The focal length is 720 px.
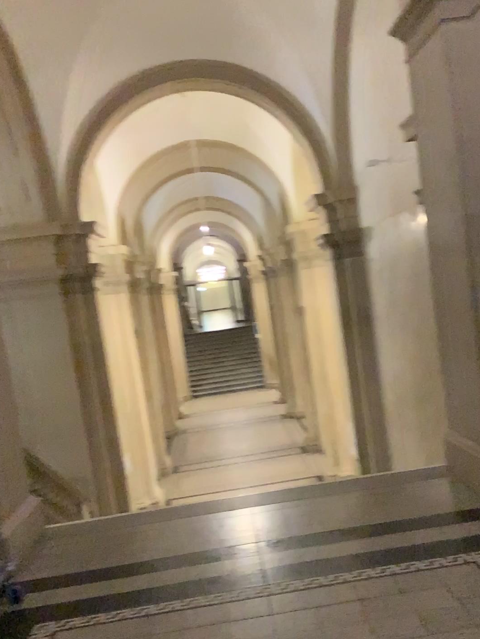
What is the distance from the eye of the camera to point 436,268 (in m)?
4.47

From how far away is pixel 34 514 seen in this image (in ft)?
15.0

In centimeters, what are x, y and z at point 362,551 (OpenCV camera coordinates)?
(65, 123, 373)

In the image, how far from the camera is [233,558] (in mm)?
3905

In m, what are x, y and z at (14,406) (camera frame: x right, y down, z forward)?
(-1.49, 0.58, 4.78)

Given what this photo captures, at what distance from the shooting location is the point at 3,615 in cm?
359

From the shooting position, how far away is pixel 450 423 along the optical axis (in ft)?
15.5

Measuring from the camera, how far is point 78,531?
15.7 ft

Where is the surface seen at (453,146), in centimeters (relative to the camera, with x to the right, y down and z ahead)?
(124, -100, 419)

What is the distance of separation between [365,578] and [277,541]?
2.57 feet

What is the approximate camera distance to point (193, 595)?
3491 mm

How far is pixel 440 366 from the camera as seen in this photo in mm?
4719

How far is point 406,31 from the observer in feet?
14.7
